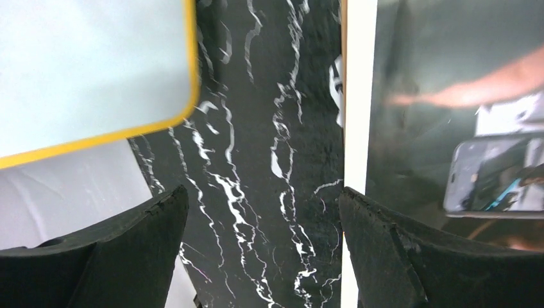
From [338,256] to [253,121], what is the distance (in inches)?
6.41

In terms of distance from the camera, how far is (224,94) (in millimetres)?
223

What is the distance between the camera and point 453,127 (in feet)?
0.610

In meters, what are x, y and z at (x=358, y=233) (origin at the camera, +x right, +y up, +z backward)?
(0.039, -0.033, -0.118)

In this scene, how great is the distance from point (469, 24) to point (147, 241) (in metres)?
0.199

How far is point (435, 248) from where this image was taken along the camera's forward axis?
0.218 feet

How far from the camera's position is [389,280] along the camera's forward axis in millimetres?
88

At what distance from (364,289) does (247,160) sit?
0.520 feet

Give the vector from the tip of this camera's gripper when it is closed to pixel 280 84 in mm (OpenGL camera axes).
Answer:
(12, 71, -56)

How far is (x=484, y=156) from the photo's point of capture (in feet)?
0.623

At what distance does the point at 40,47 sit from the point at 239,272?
11.51 inches

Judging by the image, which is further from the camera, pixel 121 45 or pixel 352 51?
pixel 352 51

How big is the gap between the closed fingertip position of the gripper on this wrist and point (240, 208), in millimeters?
140

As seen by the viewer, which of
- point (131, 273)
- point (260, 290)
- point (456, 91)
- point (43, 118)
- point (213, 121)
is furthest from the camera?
point (260, 290)

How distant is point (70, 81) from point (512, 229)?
319mm

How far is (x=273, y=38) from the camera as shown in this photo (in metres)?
0.191

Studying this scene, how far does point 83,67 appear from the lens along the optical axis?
152 millimetres

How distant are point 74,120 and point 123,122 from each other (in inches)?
1.06

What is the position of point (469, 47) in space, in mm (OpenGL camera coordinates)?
(119, 64, -162)

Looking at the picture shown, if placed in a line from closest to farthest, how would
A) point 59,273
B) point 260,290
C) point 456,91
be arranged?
1. point 59,273
2. point 456,91
3. point 260,290

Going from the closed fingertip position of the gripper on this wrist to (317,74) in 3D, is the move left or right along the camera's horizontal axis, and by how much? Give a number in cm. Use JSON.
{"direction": "right", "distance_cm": 3.8}

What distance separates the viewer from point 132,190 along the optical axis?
0.313 m

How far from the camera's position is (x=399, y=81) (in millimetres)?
181

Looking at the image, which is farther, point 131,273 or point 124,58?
point 124,58

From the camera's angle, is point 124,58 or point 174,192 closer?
point 174,192

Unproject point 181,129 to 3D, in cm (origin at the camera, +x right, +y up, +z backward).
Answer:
(-7.8, 2.4, -25.2)

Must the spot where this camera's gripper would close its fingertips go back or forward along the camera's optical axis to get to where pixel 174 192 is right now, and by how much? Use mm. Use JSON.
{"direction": "back", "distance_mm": 20}
